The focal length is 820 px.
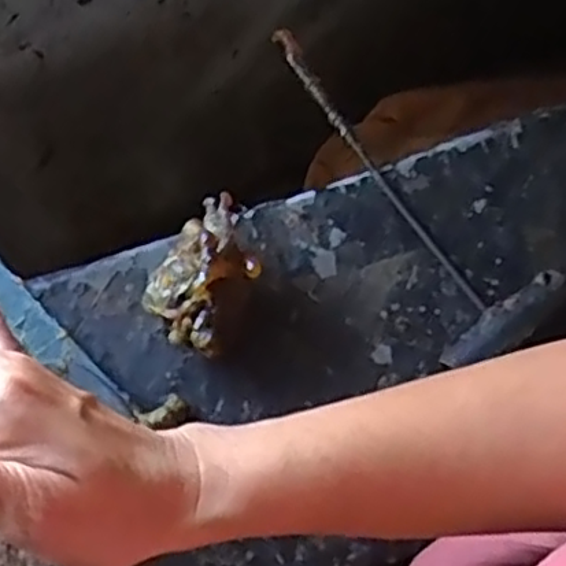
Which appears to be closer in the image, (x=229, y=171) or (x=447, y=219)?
(x=447, y=219)

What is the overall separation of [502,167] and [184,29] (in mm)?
430

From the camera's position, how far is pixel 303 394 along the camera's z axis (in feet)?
1.699

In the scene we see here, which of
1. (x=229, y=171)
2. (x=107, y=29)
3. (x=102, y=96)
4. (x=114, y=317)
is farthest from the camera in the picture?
(x=229, y=171)

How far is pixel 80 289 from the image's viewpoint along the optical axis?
51.0cm

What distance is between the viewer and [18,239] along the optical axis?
99.2cm

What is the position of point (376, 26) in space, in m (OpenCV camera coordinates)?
(0.109, -0.309, 1.002)

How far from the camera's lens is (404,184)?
0.542 m

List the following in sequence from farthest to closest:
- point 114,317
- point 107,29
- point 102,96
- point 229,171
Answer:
1. point 229,171
2. point 102,96
3. point 107,29
4. point 114,317

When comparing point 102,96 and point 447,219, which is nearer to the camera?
point 447,219

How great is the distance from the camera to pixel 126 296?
512 mm

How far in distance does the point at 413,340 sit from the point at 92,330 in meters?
0.201

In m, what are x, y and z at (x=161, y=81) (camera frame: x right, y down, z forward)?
(-0.138, -0.226, 0.908)

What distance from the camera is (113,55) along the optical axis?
2.774ft

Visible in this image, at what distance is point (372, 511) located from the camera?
0.321 meters

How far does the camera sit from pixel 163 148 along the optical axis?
1.007m

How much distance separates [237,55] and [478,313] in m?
0.520

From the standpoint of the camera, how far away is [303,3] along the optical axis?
934 millimetres

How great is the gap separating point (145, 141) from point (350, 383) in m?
0.553

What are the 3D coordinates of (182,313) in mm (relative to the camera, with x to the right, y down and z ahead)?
(-59, 17, 471)

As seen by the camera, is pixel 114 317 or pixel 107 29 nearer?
pixel 114 317

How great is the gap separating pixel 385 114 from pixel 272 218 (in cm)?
40.9

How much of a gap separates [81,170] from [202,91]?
0.172 meters
